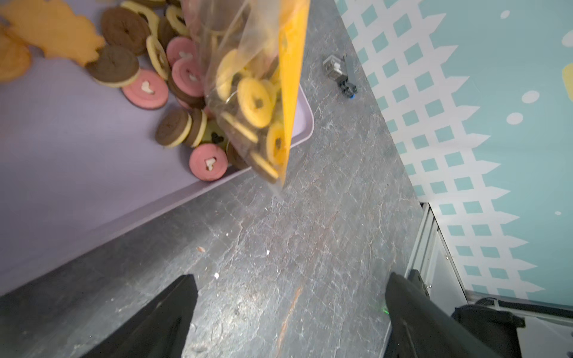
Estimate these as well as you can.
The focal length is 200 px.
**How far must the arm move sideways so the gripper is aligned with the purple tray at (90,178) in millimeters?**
It comes to 130 mm to the left.

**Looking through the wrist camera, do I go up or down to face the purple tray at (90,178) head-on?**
Head up to aim at the purple tray at (90,178).

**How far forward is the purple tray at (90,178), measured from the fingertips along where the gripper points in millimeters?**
Approx. 53 mm.

